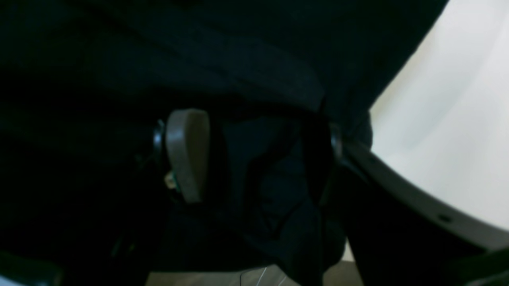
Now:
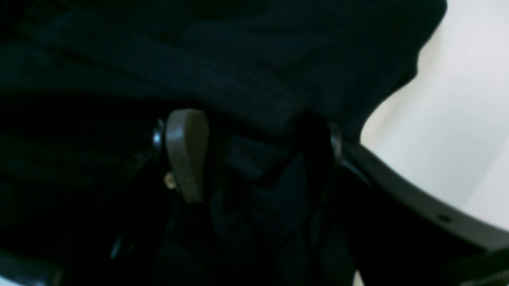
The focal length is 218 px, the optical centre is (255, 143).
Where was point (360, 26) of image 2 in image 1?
out of view
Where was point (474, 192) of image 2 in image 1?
[466, 90]
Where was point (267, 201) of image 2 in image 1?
[301, 70]
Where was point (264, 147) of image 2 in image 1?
[299, 16]
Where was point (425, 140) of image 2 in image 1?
[435, 34]
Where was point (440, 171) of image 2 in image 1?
[443, 66]
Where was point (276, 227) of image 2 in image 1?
[308, 97]
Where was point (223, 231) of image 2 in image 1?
[259, 96]
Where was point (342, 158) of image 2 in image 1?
on the gripper
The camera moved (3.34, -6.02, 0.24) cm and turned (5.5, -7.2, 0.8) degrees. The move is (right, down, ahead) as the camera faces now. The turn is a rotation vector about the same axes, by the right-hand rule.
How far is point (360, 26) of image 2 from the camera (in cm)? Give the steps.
In image 1: out of view, so can't triangulate
Depth ≈ 12.3 cm
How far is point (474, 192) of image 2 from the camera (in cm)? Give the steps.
In image 1: (466, 90)
Lens distortion: small
With the camera's turn undone = (466, 90) rotated by (-5.5, 7.2, -0.8) degrees = (520, 102)
Shift in y = 102 - 192 = -90 px
Pixels from centre = 102 - 143 = -41 px
Depth = (focal length * move down - pixels from centre * move ahead) / shift = (218 * (-6.02) - (-41) * 0.24) / (-90) = (-1312.36 - (-9.84)) / (-90) = -1302.52 / (-90) = 14.5 cm
